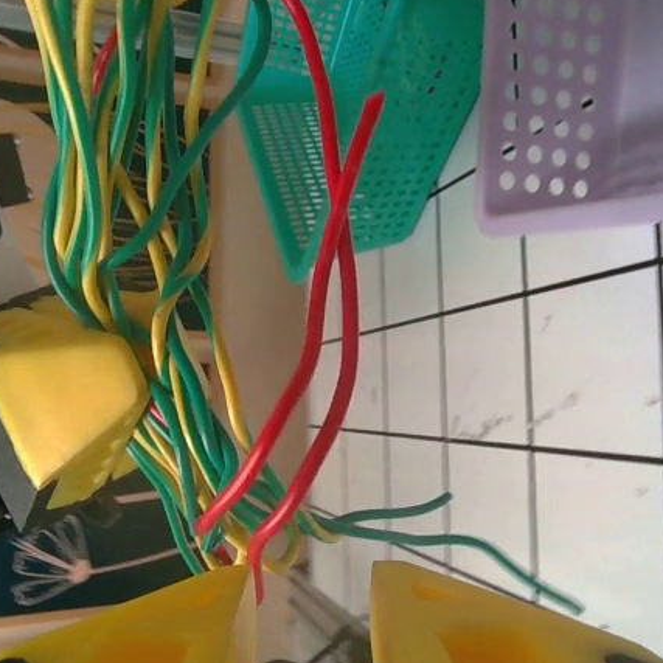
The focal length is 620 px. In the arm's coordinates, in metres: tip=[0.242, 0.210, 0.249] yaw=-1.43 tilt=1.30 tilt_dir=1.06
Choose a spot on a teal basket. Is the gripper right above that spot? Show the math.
Teal basket: pixel (409, 44)
Going straight down, the gripper lands: right of the picture
Offset right in the picture ≈ -0.209 m
Offset up in the picture ≈ 0.275 m
Picture right, in the arm's axes = (cos(yaw), sin(yaw)) = (cos(-1.43), sin(-1.43)) = (0.140, -0.990)
Picture up, in the arm's axes = (-sin(yaw), cos(yaw)) = (0.990, 0.140)
Move = offset right · picture right + offset up · picture up = -0.209 · (0.140, -0.990) + 0.275 · (0.990, 0.140) = (0.243, 0.245) m
Target = tip + move = (0.242, 0.210) + (0.243, 0.245) = (0.485, 0.455) m
Length of the move = √(0.243² + 0.245²) = 0.345 m
Lined up (within 0.02 m)? 0.345 ≥ 0.02, so no
